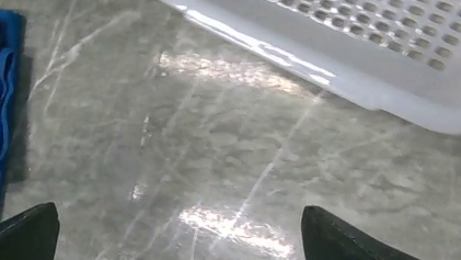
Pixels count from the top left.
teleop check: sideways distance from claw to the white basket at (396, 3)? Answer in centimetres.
Right 15.9 centimetres
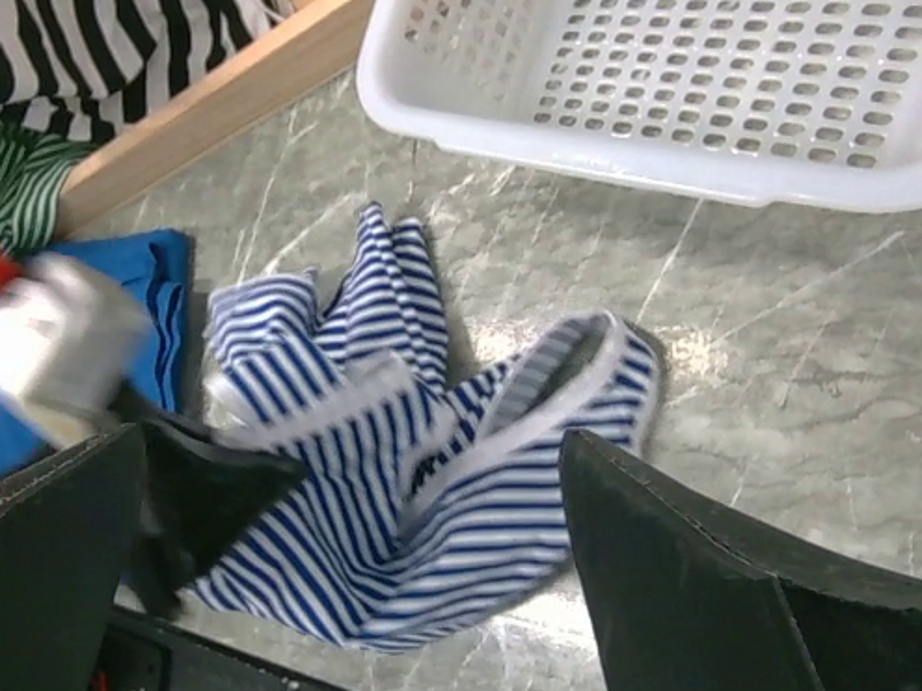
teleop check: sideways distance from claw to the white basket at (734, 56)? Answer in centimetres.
Right 17.8 centimetres
